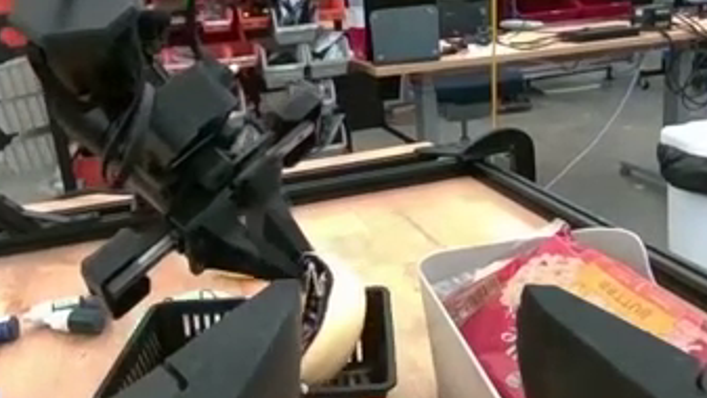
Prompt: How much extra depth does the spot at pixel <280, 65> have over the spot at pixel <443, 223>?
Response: 1598 mm

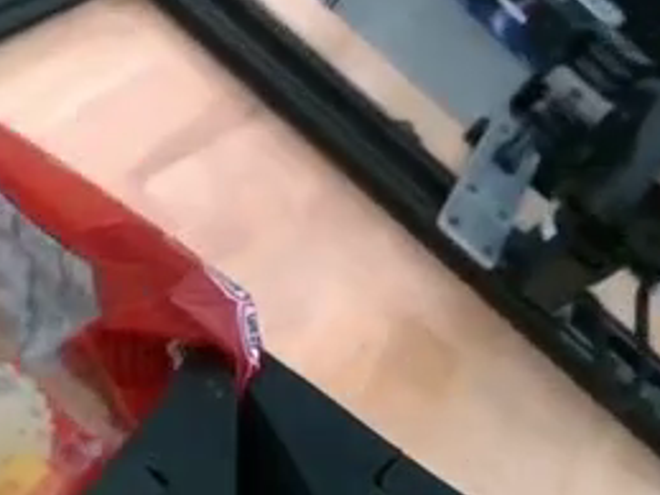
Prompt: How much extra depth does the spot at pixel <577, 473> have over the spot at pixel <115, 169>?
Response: 93 mm

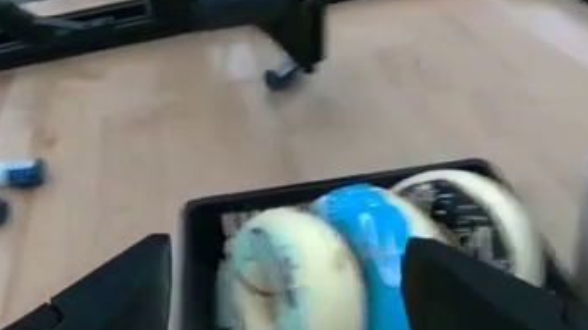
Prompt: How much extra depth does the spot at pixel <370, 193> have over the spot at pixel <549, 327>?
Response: 159 mm

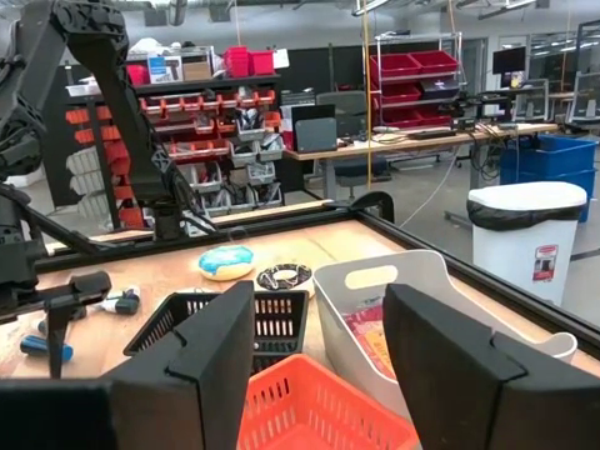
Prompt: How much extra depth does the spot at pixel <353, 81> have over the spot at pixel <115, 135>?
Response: 2381 mm

